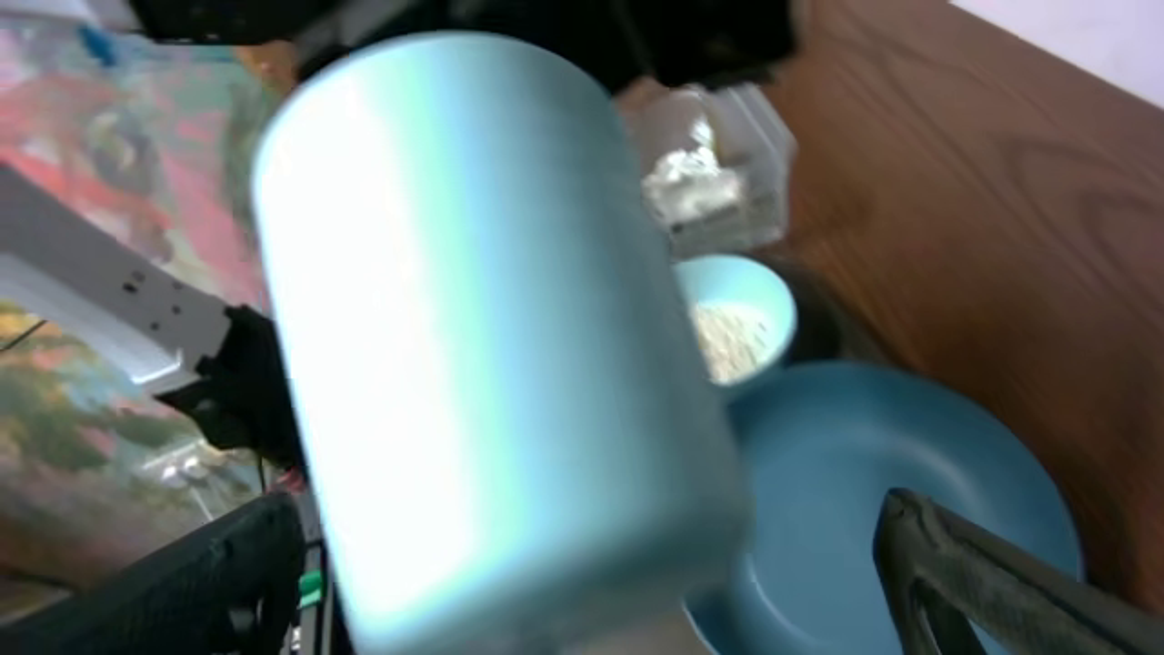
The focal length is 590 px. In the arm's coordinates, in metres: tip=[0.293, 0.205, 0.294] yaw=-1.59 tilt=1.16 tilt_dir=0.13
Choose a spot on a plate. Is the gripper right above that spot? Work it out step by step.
Plate: at (855, 430)
Going straight down, the gripper lands at: (574, 540)
Gap right in the picture: about 0.090 m
Gap up in the picture: about 0.160 m
Picture right, in the arm's axes = (cos(yaw), sin(yaw)) = (cos(-1.59), sin(-1.59)) = (-0.019, -1.000)
Picture up, in the arm's axes = (-sin(yaw), cos(yaw)) = (1.000, -0.019)
Move = gap right * picture right + gap up * picture up = 0.090 * (-0.019, -1.000) + 0.160 * (1.000, -0.019) = (0.158, -0.093) m
New position = tip + move = (0.293, 0.205) + (0.158, -0.093) = (0.451, 0.112) m
Distance to move = sqrt(0.158^2 + (-0.093)^2) = 0.183 m
Lined up (within 0.02 m)? 0.183 >= 0.02, so no
